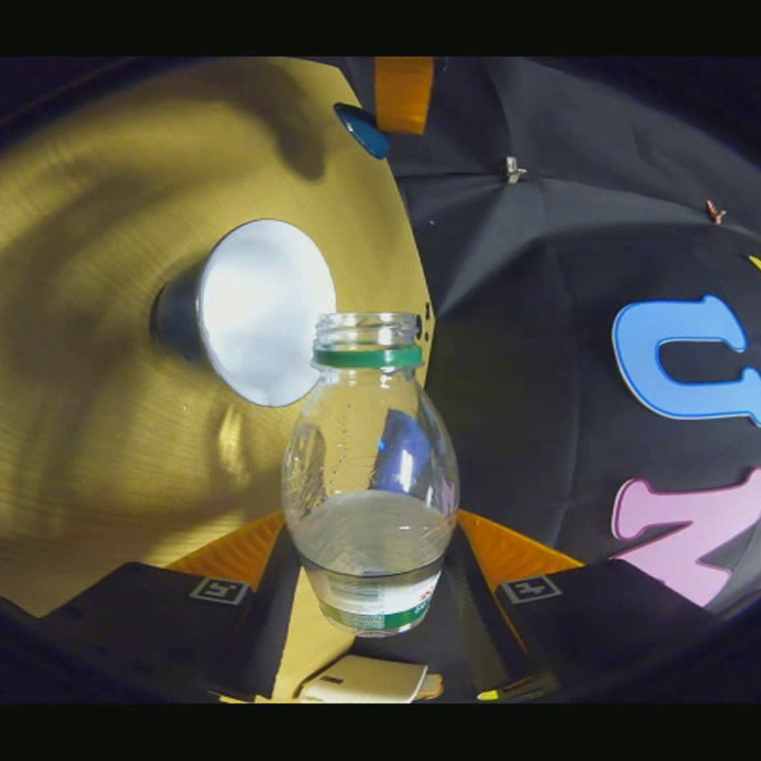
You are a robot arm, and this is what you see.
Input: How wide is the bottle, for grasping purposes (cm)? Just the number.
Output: 5.6
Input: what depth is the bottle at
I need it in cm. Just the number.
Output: 9.8
